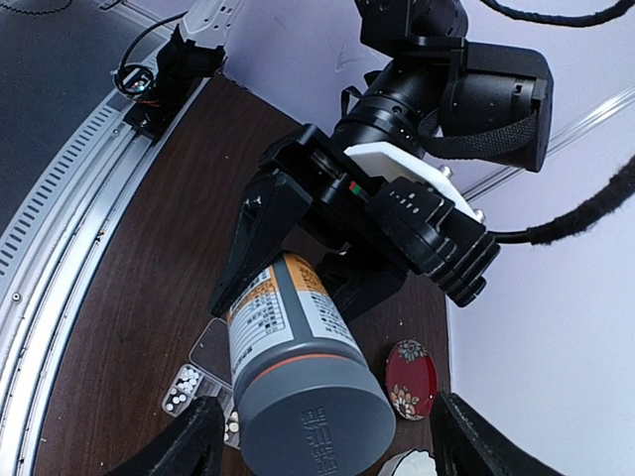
What lateral correction lines the TCP up with the grey bottle cap? Tell me briefly.

3 mm to the left or so.

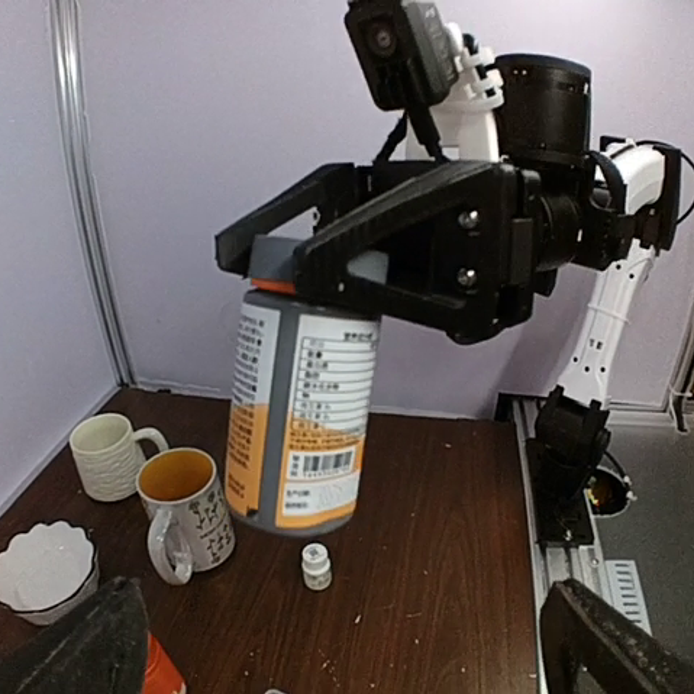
What lateral correction lines the TCP up with the small orange bottle? Tell me briefly.

150 mm to the left or so.

